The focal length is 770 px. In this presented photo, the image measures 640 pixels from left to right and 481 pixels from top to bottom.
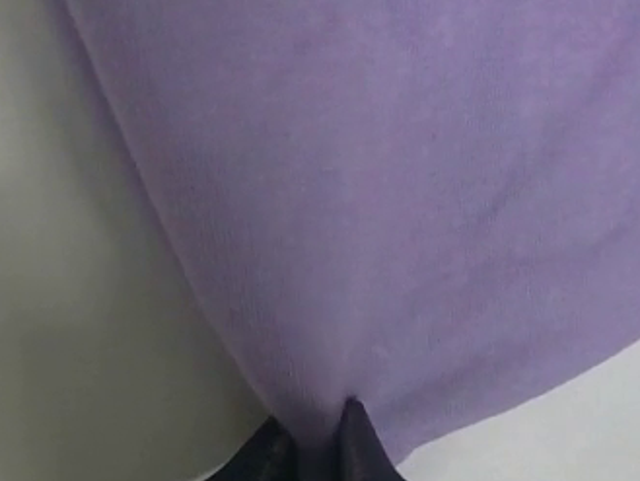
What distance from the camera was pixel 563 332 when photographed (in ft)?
0.602

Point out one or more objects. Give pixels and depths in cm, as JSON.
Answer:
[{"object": "cloth", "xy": [465, 129], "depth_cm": 15.2}]

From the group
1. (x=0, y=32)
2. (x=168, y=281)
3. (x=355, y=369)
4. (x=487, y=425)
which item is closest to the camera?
(x=0, y=32)

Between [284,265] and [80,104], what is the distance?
0.144ft

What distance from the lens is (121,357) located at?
125 mm

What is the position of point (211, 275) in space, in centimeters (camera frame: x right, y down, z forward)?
(-1.8, 0.6, 12.9)

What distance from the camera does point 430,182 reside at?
15.1 cm

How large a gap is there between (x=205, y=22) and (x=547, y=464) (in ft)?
0.489

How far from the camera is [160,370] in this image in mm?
130

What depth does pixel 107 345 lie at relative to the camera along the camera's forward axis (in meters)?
0.123

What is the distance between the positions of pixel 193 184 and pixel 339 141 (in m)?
0.028

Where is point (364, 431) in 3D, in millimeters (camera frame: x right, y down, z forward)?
(7, 32, 124)

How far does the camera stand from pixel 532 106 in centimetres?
15.8

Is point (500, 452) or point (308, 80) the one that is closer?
point (308, 80)

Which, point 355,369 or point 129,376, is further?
point 355,369

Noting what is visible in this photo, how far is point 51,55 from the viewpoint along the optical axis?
10.8cm

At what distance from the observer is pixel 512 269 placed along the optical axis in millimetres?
168
